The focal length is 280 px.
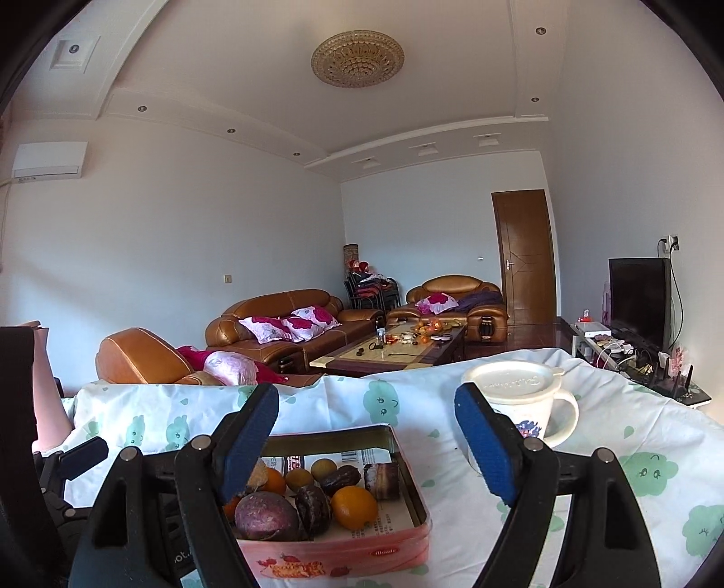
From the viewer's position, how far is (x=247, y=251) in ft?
9.96

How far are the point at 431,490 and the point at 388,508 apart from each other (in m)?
0.05

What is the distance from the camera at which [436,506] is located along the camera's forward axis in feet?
0.63

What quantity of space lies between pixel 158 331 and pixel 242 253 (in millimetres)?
1361

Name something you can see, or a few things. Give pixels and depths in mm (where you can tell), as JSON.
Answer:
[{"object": "television", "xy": [638, 299]}, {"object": "white mug", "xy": [525, 407], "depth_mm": 187}, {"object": "pink tin box", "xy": [335, 557]}, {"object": "purple round fruit", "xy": [266, 517], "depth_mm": 146}]

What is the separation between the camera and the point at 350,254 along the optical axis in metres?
4.89

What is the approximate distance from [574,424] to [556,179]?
14.000 feet

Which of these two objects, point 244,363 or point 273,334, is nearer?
point 244,363

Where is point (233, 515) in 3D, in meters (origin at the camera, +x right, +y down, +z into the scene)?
(-0.111, 0.172, 0.167)

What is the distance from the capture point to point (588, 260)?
7.960ft

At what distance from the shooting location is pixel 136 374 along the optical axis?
2.986ft

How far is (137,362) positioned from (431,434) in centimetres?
130.0

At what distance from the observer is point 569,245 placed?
302.4cm

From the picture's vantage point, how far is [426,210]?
427.7cm

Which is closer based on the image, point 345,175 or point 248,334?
point 248,334

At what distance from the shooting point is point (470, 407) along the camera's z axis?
0.10 meters

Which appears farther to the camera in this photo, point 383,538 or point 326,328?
point 326,328

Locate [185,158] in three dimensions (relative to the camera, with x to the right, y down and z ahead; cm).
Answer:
(-192.3, -164.4, 217.5)
